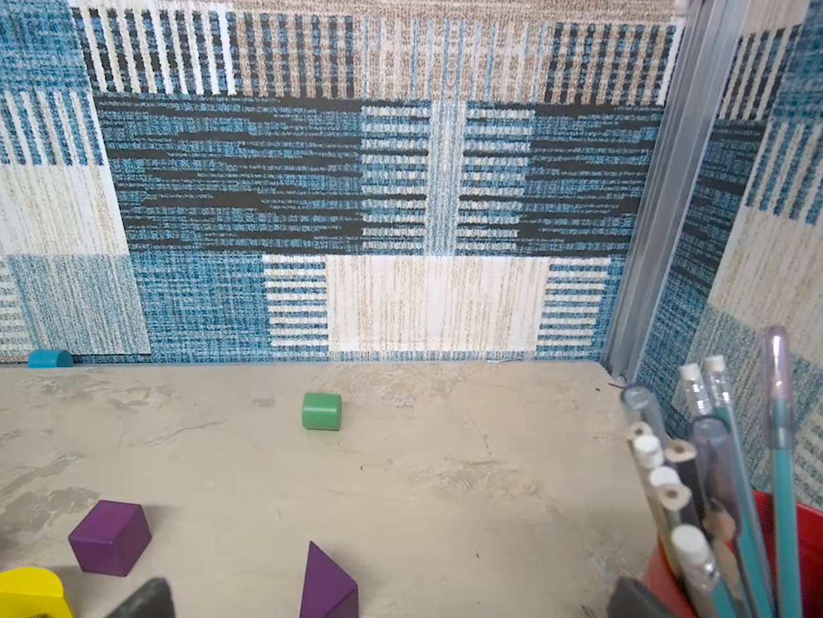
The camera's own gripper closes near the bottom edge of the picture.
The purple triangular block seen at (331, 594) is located 6.3in from the end effector's fingertips.
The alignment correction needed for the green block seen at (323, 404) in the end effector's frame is 2.5in left and 4.6in down.
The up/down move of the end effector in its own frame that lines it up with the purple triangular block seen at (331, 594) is 4.8in down.
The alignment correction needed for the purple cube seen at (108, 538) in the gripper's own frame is 6.7in left and 4.7in down.
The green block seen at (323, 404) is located 11.7in from the end effector's fingertips.
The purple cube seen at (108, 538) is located 9.6in from the end effector's fingertips.
